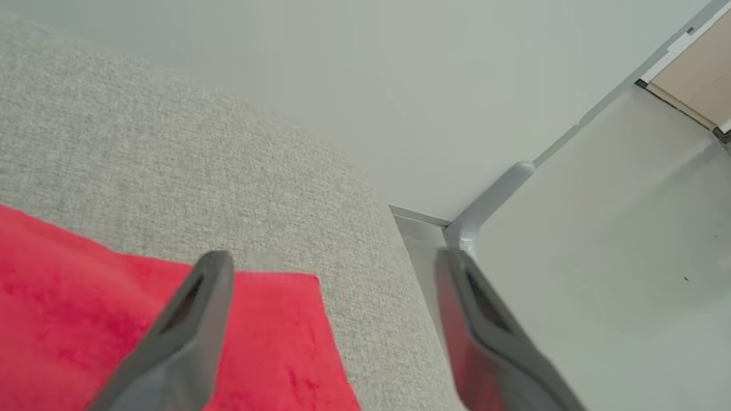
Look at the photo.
Q: depth of the spot at pixel (383, 308)
(in inches) Digits only.
A: 10.0
Q: Tell me the distance from the viewpoint to the spot at pixel (298, 34). (in inches) Digits only.
A: 22.4
Q: Which of the spot at pixel (305, 36) or the spot at pixel (477, 324) is the shorter distance from the camera?
A: spot at pixel (477, 324)
Q: I'm wondering how far the spot at pixel (583, 40) is from the spot at pixel (607, 179). (in inches) Digits only.
A: 60.4
